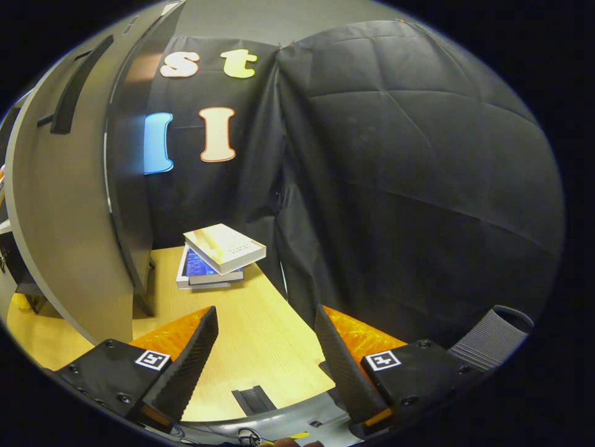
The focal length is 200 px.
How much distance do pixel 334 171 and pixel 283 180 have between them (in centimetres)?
32.7

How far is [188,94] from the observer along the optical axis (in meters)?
0.553

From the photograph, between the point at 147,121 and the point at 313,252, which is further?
the point at 313,252

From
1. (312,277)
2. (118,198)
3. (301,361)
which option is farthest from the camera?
(312,277)

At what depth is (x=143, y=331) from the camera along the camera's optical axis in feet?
0.921

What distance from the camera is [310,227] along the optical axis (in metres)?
0.875

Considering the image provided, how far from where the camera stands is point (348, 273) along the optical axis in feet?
2.295

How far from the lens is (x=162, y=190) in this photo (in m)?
0.611

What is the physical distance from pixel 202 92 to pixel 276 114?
370 millimetres

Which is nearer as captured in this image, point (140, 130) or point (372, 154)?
point (140, 130)

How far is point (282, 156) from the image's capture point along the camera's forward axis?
0.884 meters

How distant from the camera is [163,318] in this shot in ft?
1.136

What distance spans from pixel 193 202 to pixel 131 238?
0.464m

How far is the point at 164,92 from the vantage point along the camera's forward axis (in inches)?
18.83

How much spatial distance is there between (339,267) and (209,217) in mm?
583

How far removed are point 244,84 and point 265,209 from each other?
2.381 feet

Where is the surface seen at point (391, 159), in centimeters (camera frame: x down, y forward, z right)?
(-19.6, 47.1, 26.2)

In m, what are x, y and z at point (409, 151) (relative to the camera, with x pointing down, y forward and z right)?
(-0.208, 0.421, 0.300)

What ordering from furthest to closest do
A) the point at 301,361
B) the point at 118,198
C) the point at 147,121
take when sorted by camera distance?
the point at 147,121 → the point at 301,361 → the point at 118,198

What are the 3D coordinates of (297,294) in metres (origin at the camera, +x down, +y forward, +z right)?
(0.392, 0.911, 0.007)

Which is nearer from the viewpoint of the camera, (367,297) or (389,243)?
(389,243)

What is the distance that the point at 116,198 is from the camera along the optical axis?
21.8cm

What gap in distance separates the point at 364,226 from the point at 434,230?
0.764 ft
